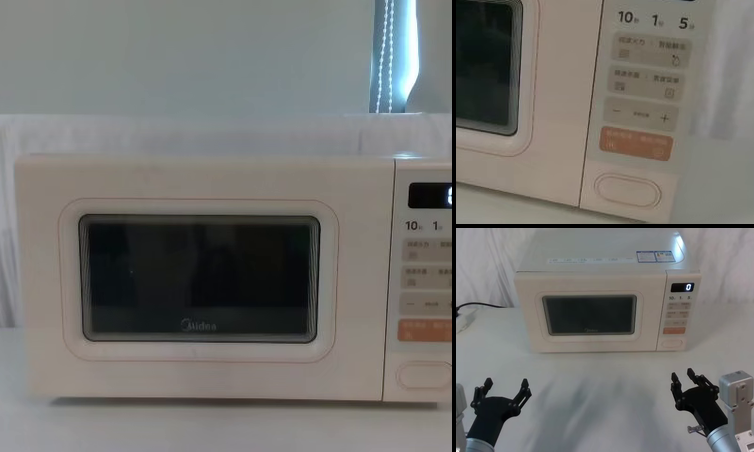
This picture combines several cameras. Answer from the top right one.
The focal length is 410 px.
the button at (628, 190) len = 0.058 metres.
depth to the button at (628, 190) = 0.356 metres.
